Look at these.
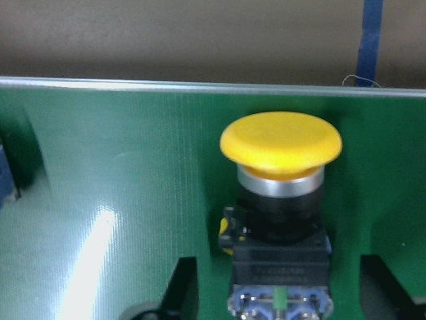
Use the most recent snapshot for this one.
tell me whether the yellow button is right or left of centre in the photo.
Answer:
right
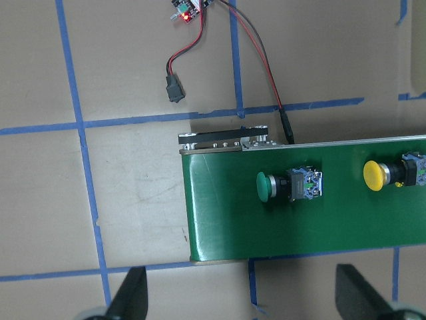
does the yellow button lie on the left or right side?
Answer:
right
